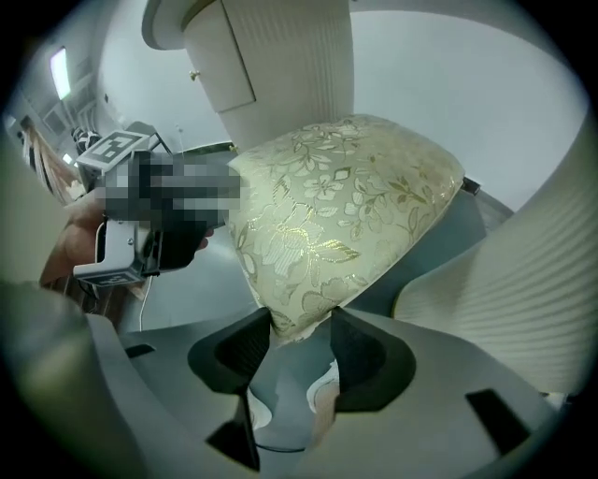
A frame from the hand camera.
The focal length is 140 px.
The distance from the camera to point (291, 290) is 0.096 metres.
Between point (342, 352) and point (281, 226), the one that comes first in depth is point (342, 352).
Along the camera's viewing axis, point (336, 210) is 0.110 metres out.
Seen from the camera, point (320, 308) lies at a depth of 0.092 metres.
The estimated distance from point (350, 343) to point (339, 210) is 0.093 metres.
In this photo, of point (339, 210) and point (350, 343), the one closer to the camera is point (350, 343).
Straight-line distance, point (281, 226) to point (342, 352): 0.100 metres.
